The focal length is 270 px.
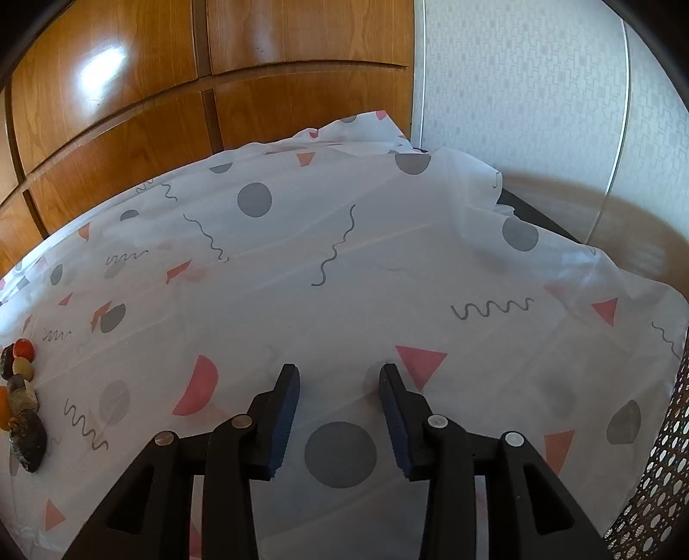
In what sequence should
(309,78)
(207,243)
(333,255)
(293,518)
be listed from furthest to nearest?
(309,78)
(207,243)
(333,255)
(293,518)

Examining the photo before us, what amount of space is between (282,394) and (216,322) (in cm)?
8.2

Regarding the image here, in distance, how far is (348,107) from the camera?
389 mm

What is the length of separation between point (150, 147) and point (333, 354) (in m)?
0.43

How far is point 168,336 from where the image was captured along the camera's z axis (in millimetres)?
145

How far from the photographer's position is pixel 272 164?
0.28 m

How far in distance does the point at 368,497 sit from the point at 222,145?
47.2cm

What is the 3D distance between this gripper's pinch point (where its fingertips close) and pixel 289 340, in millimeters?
34

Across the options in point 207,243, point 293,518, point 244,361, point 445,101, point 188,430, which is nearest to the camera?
point 293,518

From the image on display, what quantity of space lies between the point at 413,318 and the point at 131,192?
1.453ft

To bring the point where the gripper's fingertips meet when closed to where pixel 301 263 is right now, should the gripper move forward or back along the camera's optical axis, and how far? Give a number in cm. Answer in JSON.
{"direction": "forward", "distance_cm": 5.5}

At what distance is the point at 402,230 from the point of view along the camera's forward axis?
20.2 centimetres

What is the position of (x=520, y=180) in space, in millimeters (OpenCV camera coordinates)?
(284, -188, 310)

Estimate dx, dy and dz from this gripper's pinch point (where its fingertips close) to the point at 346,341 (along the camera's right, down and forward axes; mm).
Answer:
(3, -15, 12)

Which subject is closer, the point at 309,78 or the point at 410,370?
the point at 410,370

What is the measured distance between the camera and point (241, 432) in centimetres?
7.0

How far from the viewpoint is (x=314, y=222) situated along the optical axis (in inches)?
8.23

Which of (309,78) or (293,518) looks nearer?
(293,518)

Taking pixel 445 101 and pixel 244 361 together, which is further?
pixel 445 101

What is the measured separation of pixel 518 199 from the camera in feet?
0.96

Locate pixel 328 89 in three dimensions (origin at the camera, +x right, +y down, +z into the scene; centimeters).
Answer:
(-1.7, -36.6, 35.2)

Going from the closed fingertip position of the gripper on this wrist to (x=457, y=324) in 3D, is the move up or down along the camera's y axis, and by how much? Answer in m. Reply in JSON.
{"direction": "up", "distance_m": 0.023}

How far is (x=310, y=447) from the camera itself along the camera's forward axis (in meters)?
0.10

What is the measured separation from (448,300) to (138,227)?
1.044ft

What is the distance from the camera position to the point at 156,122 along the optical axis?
0.871 ft

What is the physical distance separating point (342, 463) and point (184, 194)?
1.009 feet

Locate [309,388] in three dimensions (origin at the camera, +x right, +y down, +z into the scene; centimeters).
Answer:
(-1.4, 4.2, 12.2)
